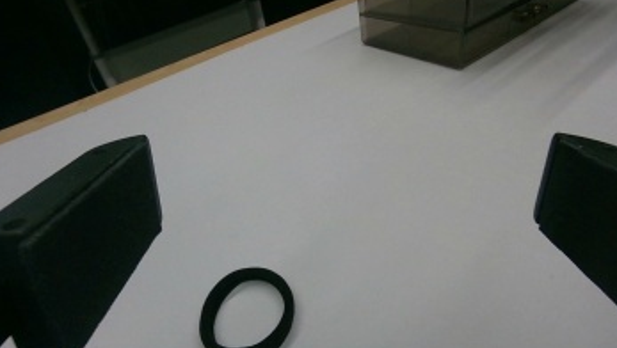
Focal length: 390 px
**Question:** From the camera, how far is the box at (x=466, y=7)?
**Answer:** Approximately 12 in

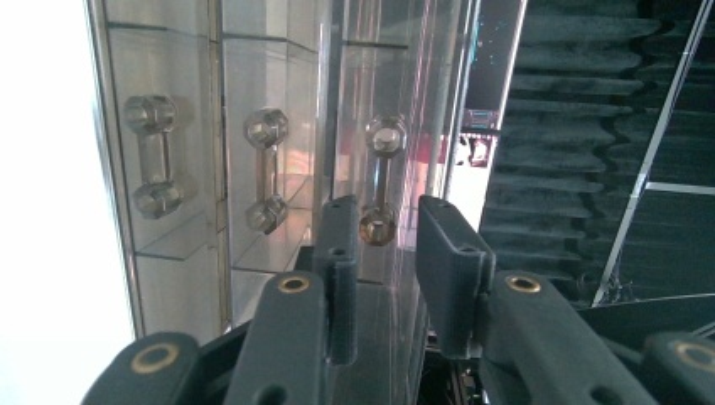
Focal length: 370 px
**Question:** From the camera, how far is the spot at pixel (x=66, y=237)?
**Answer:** Approximately 4 in

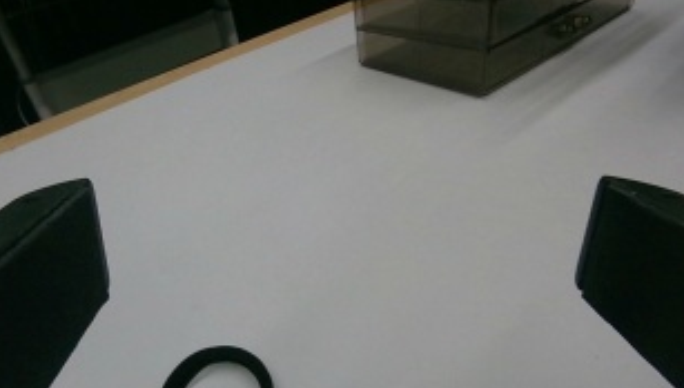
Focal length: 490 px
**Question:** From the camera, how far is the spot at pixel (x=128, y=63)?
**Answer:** Approximately 65 in

